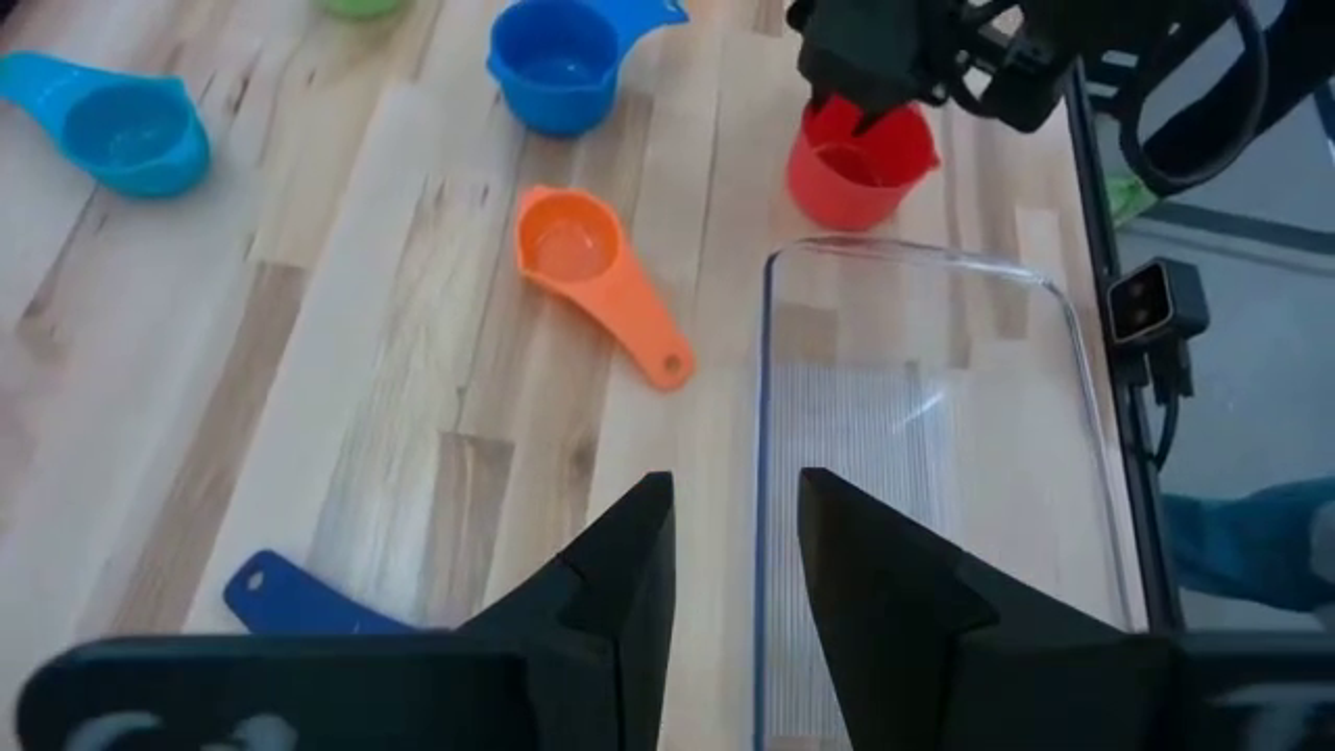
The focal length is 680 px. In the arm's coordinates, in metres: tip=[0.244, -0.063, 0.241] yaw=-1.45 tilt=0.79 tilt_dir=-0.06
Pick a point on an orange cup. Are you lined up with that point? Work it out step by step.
Orange cup: pixel (595, 272)
Going straight down, the gripper lands at: (611, 625)
Gap right in the image ≈ -0.017 m
Gap up in the image ≈ 0.190 m
Image right, in the arm's axes = (cos(yaw), sin(yaw)) = (cos(-1.45), sin(-1.45)) = (0.121, -0.993)
Image up, in the arm's axes = (-sin(yaw), cos(yaw)) = (0.993, 0.121)
Move = gap right * image right + gap up * image up = -0.017 * (0.121, -0.993) + 0.190 * (0.993, 0.121) = (0.187, 0.040) m
Goal = tip + move = (0.244, -0.063) + (0.187, 0.040) = (0.431, -0.023) m
Distance to move = sqrt(0.187^2 + 0.040^2) = 0.191 m
Lined up (within 0.02 m)? 0.191 >= 0.02, so no
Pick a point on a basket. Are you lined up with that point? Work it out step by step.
Basket: pixel (918, 459)
Going straight down, the gripper lands at: (611, 625)
Gap right in the image ≈ 0.176 m
Gap up in the image ≈ 0.092 m
Image right, in the arm's axes = (cos(yaw), sin(yaw)) = (cos(-1.45), sin(-1.45)) = (0.121, -0.993)
Image up, in the arm's axes = (-sin(yaw), cos(yaw)) = (0.993, 0.121)
Move = gap right * image right + gap up * image up = 0.176 * (0.121, -0.993) + 0.092 * (0.993, 0.121) = (0.113, -0.164) m
Goal = tip + move = (0.244, -0.063) + (0.113, -0.164) = (0.357, -0.227) m
Distance to move = sqrt(0.113^2 + (-0.164)^2) = 0.199 m
Lined up (within 0.02 m)? 0.199 >= 0.02, so no
